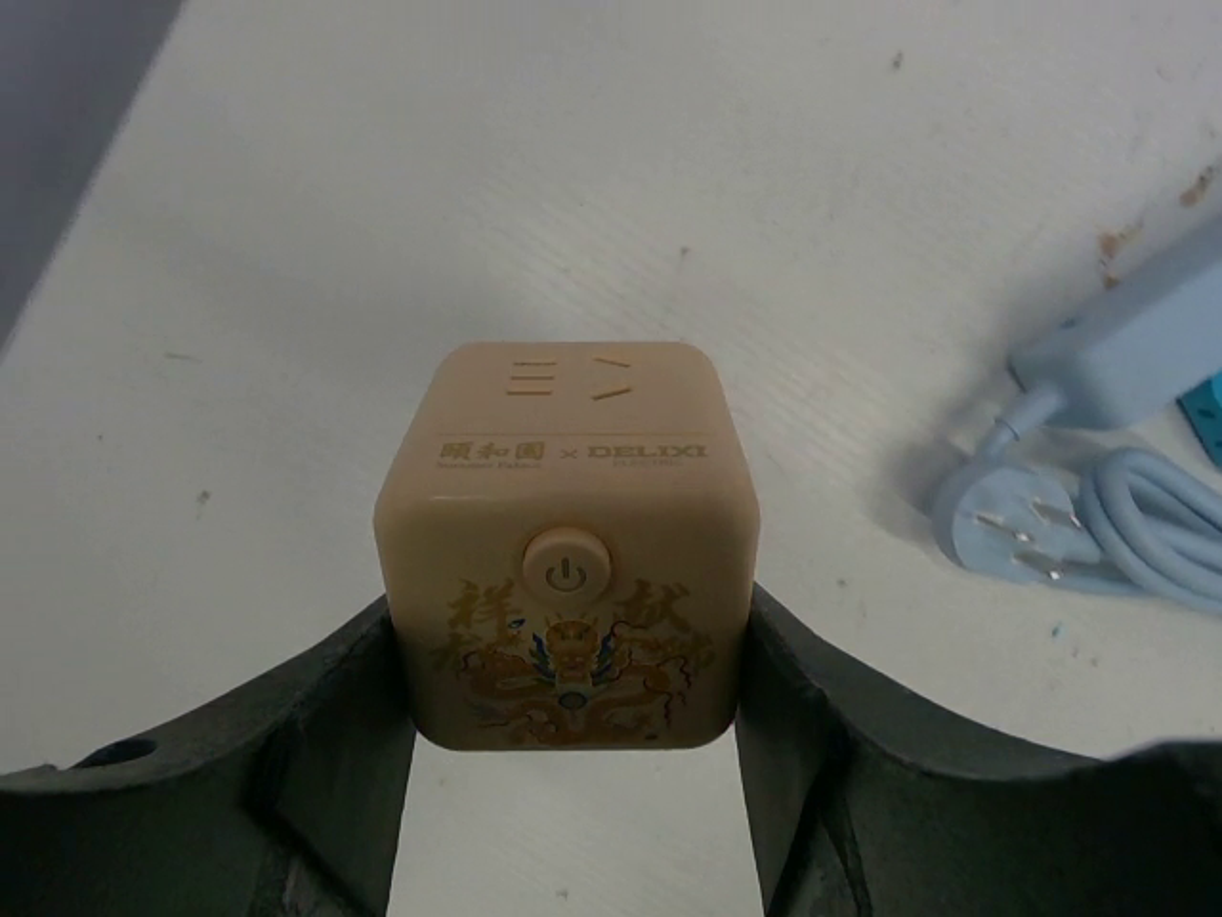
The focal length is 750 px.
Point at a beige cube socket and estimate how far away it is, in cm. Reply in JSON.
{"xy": [568, 545], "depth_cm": 10.0}
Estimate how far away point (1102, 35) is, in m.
0.23
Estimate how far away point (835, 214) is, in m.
0.24
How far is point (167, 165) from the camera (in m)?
0.24
